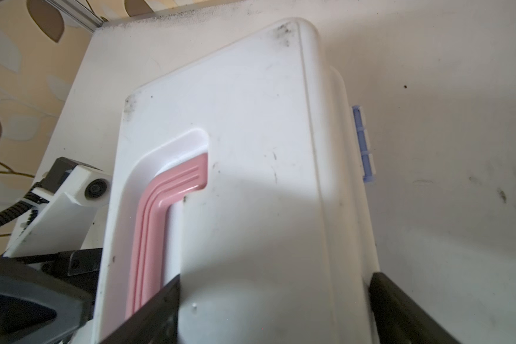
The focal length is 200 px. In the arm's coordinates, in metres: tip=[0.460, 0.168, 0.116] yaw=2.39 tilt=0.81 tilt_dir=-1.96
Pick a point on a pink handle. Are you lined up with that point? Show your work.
Pink handle: pixel (185, 178)
Where the gripper would land, going straight down: (316, 258)
Gap right in the picture ~ -0.044 m
Gap up in the picture ~ 0.048 m
Picture right, in the arm's axes = (cos(yaw), sin(yaw)) = (cos(2.39), sin(2.39)) = (-0.731, 0.683)
Picture up, in the arm's axes = (-sin(yaw), cos(yaw)) = (-0.683, -0.731)
Move = gap right * picture right + gap up * picture up = -0.044 * (-0.731, 0.683) + 0.048 * (-0.683, -0.731) = (-0.001, -0.065) m
Goal = tip + move = (0.460, 0.168) + (-0.001, -0.065) = (0.459, 0.103) m
Length of the move = sqrt((-0.001)**2 + (-0.065)**2) = 0.065 m
Lined up (within 0.02 m)? 0.065 >= 0.02, so no
